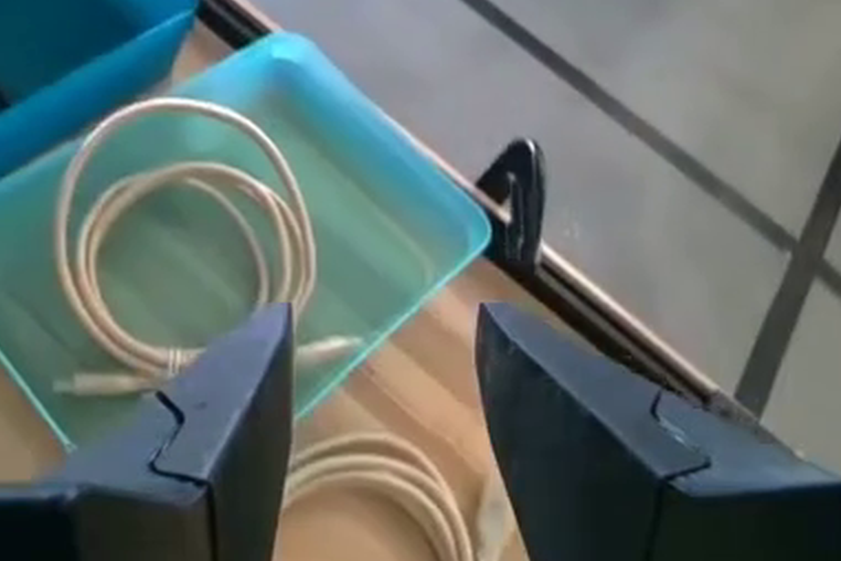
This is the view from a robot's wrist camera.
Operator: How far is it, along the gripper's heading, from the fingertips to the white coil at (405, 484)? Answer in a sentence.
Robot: The fingertips would come level with the white coil at (405, 484) after a forward move of 22.0 centimetres.
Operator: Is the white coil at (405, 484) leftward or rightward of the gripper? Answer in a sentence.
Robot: To grasp the white coil at (405, 484), the jaws have to slide right.
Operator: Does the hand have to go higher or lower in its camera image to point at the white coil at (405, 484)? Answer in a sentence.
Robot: In this camera frame, the fingers aim at the white coil at (405, 484) once they move down.
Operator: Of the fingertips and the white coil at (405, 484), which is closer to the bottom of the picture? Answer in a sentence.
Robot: The white coil at (405, 484) is nearer the bottom of the picture than the fingertips.
